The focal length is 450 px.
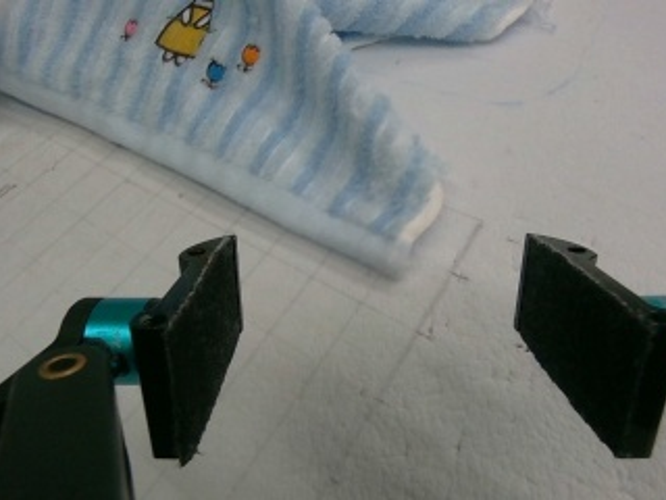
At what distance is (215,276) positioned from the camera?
9.0cm

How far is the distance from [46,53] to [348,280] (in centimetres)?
19.2

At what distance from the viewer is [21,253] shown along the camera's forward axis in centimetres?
17.4

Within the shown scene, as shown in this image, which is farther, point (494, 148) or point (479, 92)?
point (479, 92)

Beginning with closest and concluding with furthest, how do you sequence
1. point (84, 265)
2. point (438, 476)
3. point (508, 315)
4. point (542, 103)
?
point (438, 476)
point (508, 315)
point (84, 265)
point (542, 103)

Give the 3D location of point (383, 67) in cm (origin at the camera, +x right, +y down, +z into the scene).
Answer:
(2.4, -8.7, 21.4)

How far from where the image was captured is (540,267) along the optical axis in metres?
0.092

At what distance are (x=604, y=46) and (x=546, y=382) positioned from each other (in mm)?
165

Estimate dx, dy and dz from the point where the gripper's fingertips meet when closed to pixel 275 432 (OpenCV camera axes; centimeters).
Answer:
(-2.4, 4.4, 1.2)

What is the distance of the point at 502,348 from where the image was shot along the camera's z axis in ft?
0.427

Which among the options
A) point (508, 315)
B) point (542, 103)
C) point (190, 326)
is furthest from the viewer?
point (542, 103)

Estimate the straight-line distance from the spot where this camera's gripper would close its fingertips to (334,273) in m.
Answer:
0.040

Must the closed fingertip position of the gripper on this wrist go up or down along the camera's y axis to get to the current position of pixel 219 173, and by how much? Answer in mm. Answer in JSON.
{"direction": "up", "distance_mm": 37}

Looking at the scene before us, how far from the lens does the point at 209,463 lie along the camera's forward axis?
0.122m

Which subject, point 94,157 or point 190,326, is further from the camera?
point 94,157

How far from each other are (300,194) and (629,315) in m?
0.124

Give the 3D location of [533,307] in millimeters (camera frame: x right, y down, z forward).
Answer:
(42, 12, 94)

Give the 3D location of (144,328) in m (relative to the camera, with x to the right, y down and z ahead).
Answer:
(-0.028, 0.012, 0.068)

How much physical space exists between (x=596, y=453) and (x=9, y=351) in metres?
0.178

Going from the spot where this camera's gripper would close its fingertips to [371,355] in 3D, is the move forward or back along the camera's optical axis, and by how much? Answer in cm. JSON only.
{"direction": "forward", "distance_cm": 2.2}

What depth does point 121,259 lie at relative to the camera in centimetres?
16.6

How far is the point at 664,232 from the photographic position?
146 millimetres

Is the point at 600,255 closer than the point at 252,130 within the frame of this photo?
Yes

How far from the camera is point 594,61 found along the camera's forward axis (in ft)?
0.655

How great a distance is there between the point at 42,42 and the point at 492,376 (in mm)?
248

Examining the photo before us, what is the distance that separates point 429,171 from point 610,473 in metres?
0.105

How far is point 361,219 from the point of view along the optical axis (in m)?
0.163
